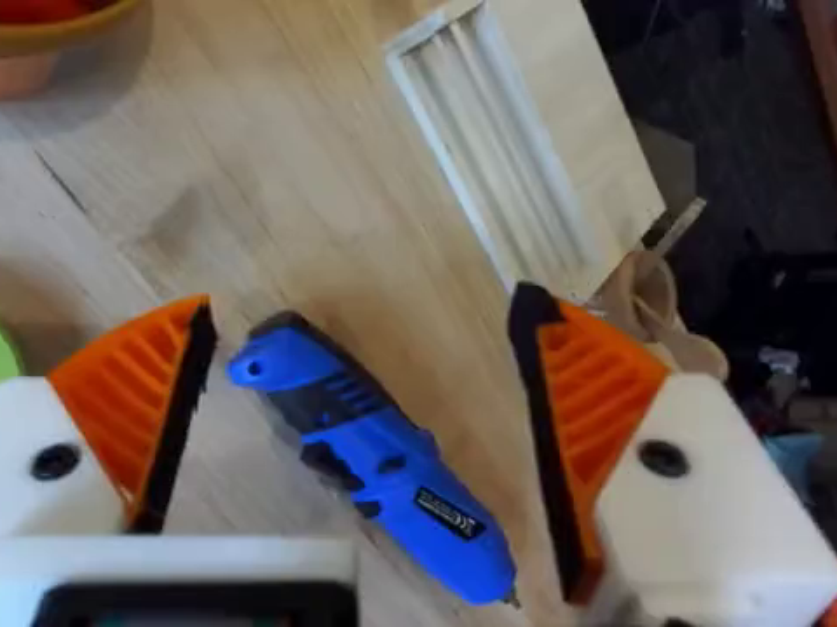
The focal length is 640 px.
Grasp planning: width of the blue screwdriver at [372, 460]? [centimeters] ~5.0 cm
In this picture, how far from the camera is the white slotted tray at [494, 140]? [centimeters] ~37.6 cm
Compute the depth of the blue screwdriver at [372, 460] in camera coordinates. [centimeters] ~29.8 cm
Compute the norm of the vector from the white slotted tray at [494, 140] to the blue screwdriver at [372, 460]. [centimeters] ~20.1 cm
